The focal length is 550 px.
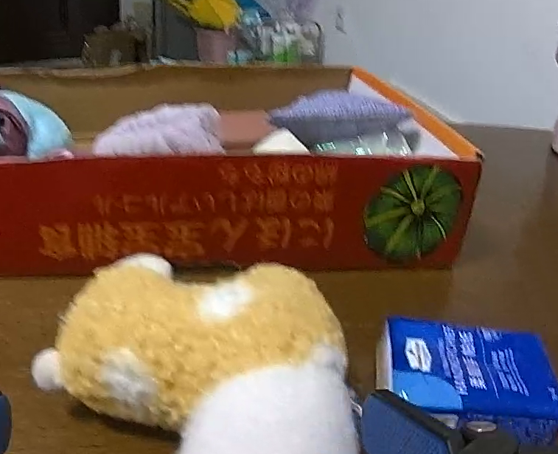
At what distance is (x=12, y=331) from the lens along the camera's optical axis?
235mm

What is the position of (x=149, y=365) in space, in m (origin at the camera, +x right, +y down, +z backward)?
(-0.041, 0.044, -0.170)

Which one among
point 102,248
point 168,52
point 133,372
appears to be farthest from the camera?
point 168,52

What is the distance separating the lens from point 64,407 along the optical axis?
0.653ft

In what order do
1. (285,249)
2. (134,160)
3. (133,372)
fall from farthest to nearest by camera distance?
(285,249) → (134,160) → (133,372)

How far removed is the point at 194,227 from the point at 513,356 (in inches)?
6.48

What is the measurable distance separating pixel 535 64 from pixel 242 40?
4.492 ft

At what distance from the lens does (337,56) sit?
1851mm

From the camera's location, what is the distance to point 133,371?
170 mm

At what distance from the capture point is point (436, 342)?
21.8 cm

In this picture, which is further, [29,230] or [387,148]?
[387,148]

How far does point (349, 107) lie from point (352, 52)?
1.469 metres

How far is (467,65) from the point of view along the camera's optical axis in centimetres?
113.9

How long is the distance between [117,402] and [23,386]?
6.0 centimetres

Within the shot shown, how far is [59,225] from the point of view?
0.855 ft

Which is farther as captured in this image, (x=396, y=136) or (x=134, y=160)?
(x=396, y=136)

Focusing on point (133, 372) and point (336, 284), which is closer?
point (133, 372)

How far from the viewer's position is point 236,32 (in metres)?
2.110

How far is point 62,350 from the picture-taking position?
7.11 inches

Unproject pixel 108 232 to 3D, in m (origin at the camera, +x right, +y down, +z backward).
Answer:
(-0.085, 0.003, -0.268)

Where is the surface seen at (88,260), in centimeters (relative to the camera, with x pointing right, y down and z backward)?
(-9.9, 1.7, -27.4)

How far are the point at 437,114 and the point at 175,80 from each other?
96.0 cm

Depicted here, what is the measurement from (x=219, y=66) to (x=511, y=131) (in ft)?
1.226
